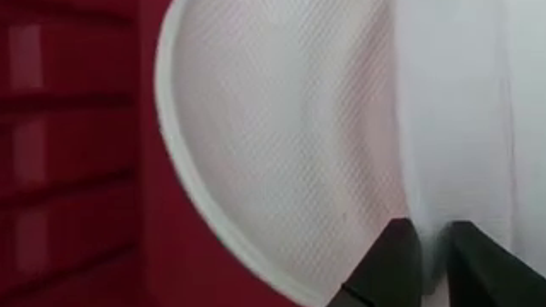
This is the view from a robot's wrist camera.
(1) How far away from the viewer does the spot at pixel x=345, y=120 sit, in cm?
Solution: The depth is 13.6 cm.
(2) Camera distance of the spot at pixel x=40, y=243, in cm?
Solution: The spot at pixel x=40, y=243 sits about 22.0 cm away.
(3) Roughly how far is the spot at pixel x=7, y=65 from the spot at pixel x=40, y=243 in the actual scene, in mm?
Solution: Close to 64 mm.
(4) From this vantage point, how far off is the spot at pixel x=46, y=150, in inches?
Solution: 8.7 in, roughly.
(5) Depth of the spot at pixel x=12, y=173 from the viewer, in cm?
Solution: 20.8 cm from the camera.
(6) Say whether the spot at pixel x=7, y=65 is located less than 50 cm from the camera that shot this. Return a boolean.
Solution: true
